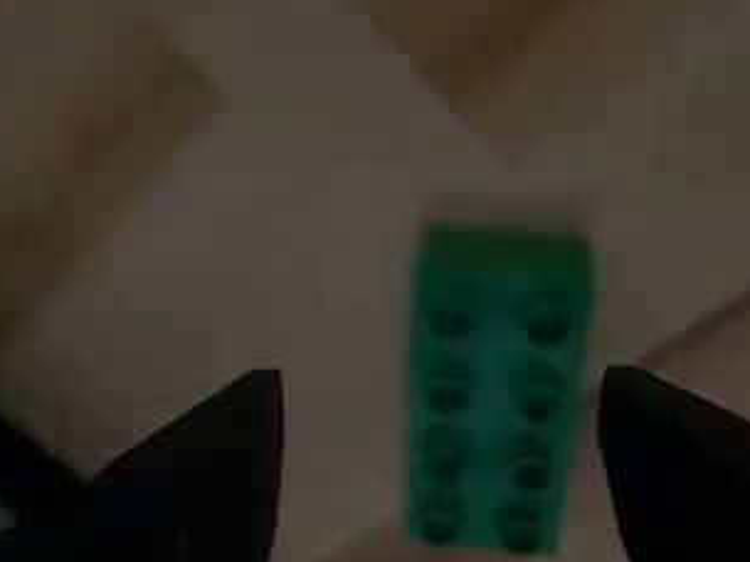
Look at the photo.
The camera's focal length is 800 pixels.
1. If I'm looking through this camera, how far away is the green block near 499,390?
It's 14.9cm away.
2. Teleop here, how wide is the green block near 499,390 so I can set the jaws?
My estimate is 3.2cm.
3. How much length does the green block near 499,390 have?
6.6cm or so.
